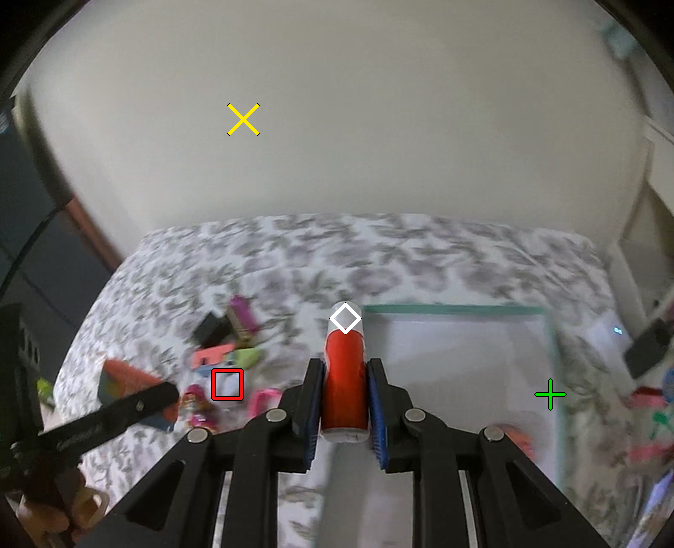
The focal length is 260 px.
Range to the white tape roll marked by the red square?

10.7 inches

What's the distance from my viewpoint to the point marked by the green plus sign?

7.5 inches

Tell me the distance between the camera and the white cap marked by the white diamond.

5.4 inches

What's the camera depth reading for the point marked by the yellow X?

16.8 inches

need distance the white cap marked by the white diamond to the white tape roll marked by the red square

8.7 inches

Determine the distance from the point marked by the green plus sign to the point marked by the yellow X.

25.4 inches

